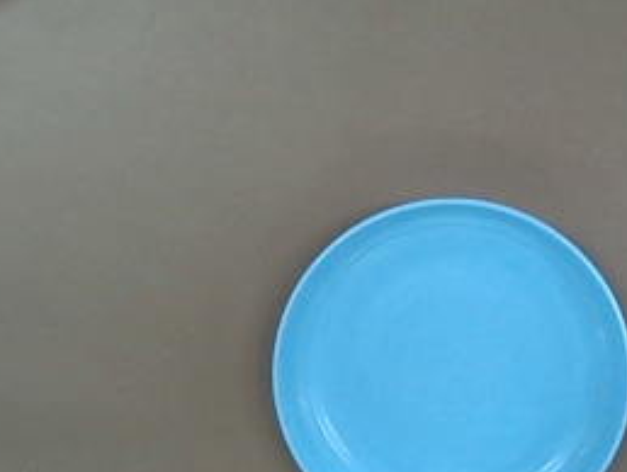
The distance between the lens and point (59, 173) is 565 mm.
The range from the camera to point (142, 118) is 554 mm.
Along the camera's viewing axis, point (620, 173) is 506 mm out.
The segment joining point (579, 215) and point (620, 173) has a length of 32 mm.
